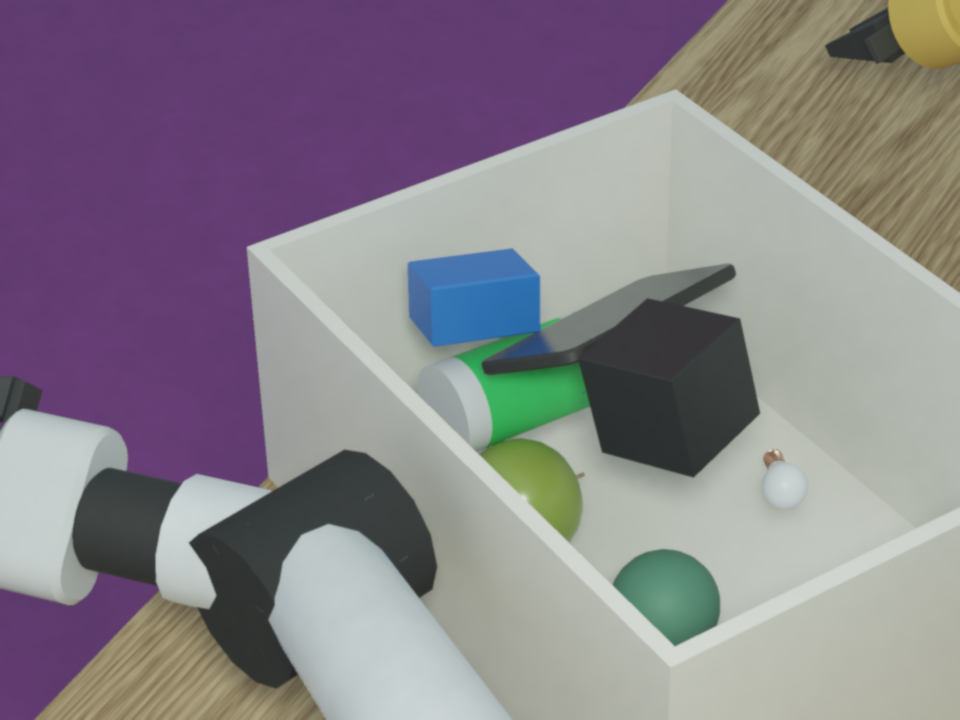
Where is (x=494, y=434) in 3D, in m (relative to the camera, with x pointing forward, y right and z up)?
(1.352, 0.008, -0.042)

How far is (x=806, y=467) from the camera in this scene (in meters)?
1.44

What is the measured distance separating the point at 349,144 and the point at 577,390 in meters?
2.11

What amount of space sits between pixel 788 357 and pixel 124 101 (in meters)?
2.25

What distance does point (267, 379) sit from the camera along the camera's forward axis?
138.9cm

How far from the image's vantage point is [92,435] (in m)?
1.22

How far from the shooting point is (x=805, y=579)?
1.36m

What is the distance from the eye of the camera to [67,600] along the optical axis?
122.7 centimetres

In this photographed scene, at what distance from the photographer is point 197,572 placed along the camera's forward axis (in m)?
1.18

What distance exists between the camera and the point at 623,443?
50.49 inches

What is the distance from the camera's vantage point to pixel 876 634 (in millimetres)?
1157

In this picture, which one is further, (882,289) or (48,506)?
(882,289)

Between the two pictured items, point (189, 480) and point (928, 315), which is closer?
point (189, 480)

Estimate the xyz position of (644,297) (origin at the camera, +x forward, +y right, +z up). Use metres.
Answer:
(1.352, 0.093, 0.035)

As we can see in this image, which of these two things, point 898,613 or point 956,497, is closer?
point 898,613

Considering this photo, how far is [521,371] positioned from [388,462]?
8.9 cm

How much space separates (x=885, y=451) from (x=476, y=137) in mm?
2104
